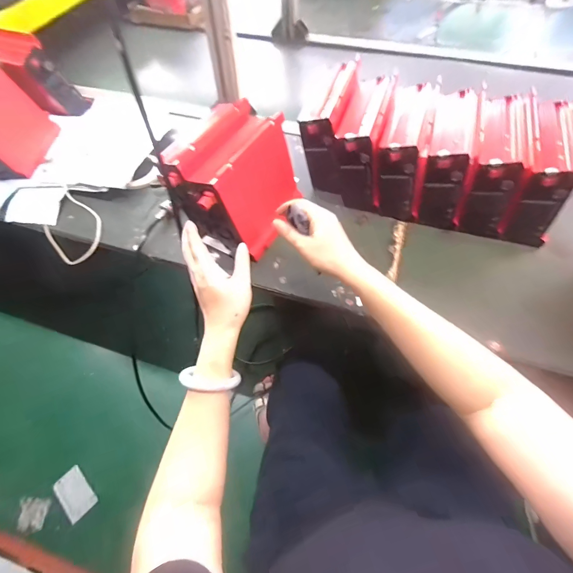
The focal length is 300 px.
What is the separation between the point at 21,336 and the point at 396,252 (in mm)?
1321

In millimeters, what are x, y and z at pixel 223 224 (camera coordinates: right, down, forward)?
(-98, -97, 465)

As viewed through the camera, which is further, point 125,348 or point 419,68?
point 125,348

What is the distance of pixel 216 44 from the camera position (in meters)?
0.56

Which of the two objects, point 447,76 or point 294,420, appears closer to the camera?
point 294,420

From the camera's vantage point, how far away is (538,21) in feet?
3.29

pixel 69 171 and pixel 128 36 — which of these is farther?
pixel 128 36

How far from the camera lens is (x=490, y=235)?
51.4cm

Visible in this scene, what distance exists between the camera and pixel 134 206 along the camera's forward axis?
1.915ft

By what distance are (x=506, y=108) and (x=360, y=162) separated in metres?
0.24

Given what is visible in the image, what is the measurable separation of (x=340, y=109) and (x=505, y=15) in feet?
3.68

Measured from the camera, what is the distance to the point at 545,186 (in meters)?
0.41

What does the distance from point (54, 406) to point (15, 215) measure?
2.514 ft

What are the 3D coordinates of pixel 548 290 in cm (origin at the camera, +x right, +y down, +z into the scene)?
(40.5, 0.6, 46.2)

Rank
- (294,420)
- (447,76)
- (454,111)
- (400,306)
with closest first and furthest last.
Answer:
(400,306) → (454,111) → (294,420) → (447,76)

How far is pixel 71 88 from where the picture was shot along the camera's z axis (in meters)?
0.67

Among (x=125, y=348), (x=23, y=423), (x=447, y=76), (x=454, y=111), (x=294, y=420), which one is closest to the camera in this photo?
(x=454, y=111)

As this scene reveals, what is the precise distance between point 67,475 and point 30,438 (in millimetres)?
168

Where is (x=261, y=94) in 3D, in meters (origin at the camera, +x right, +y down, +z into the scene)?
(-0.081, -0.612, 0.952)

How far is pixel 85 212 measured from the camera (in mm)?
574

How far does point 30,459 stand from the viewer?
36.99 inches

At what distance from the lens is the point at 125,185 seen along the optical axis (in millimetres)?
580

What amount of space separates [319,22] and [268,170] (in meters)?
0.87
